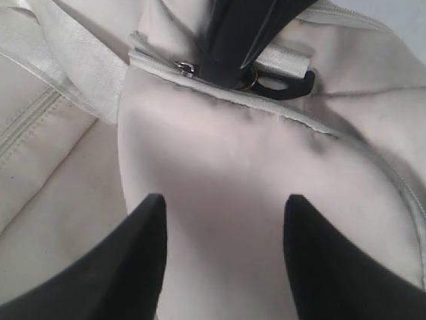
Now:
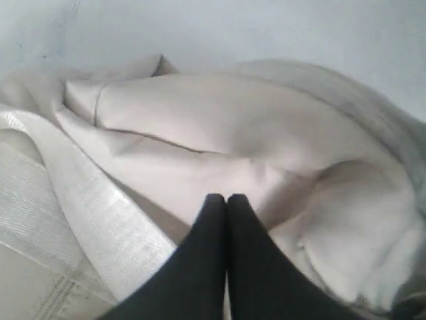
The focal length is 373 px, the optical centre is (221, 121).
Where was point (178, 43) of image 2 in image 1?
out of view
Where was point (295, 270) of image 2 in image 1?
on the gripper
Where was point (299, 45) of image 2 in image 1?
out of view
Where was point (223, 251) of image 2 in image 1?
on the gripper
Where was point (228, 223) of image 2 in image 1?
on the gripper
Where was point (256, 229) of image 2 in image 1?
on the gripper
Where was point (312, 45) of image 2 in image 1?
out of view
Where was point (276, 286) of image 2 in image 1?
on the gripper
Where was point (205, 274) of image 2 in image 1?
on the gripper
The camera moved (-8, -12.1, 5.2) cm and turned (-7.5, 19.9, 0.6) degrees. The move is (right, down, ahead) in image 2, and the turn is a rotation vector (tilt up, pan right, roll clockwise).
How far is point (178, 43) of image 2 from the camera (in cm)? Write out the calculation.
In image 1: out of view, so can't triangulate
Estimated depth ≈ 28.2 cm
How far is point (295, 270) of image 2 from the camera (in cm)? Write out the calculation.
In image 1: it moves with the camera, so can't triangulate
Estimated depth ≈ 7.6 cm
